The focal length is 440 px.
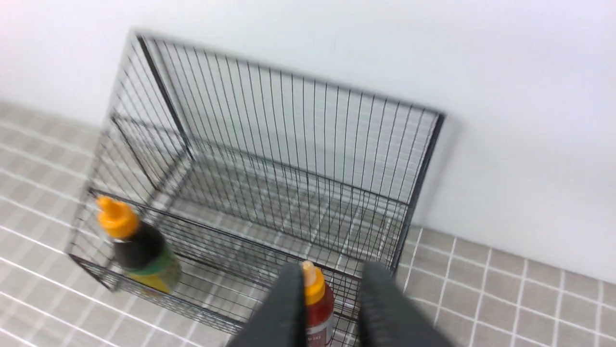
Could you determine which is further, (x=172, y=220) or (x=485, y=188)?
(x=172, y=220)

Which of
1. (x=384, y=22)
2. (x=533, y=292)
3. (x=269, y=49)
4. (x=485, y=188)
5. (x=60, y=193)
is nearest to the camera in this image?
(x=384, y=22)

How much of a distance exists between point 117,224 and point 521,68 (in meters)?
0.40

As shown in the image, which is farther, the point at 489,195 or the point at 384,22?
the point at 489,195

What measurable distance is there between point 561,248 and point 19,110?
0.94 metres

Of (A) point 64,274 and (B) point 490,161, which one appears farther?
(A) point 64,274

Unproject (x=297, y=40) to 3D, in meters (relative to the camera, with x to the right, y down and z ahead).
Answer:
(-0.020, -0.141, 0.439)

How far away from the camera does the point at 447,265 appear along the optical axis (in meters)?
0.60

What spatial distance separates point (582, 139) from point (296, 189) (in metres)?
0.39

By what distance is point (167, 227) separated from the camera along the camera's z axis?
668mm

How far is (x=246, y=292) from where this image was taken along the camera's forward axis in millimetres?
602

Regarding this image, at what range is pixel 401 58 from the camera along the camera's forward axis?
1.355 feet

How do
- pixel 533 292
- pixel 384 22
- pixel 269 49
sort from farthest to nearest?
1. pixel 533 292
2. pixel 269 49
3. pixel 384 22

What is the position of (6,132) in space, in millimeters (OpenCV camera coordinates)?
(-567, -89, 799)

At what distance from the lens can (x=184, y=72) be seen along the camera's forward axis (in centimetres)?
54.0

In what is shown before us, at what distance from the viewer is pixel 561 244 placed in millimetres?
565

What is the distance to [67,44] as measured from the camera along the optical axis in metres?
0.59

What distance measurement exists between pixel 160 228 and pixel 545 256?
557 millimetres

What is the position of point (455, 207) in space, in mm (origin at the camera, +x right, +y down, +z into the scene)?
(184, 35, 582)

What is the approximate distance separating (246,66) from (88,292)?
0.40m

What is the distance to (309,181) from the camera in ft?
2.15

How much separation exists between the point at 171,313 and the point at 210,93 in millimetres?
300

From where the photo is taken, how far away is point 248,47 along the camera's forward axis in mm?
472
